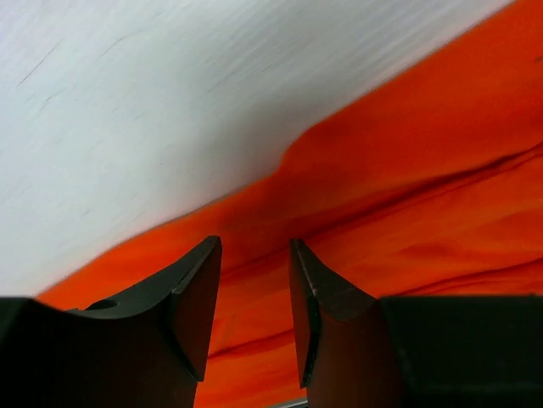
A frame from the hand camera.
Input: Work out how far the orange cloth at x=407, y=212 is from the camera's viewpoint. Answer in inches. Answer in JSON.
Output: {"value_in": 6.2}
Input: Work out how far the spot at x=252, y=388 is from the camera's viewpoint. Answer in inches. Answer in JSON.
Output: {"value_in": 11.1}
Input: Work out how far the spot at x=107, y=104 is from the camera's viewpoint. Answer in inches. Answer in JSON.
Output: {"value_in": 5.3}
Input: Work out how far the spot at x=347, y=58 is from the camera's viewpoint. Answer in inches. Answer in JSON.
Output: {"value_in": 4.8}
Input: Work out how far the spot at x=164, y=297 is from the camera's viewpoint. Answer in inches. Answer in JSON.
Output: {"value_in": 3.2}
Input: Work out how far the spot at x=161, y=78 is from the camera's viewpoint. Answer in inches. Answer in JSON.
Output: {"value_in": 5.0}
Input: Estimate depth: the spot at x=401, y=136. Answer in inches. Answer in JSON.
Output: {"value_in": 5.2}
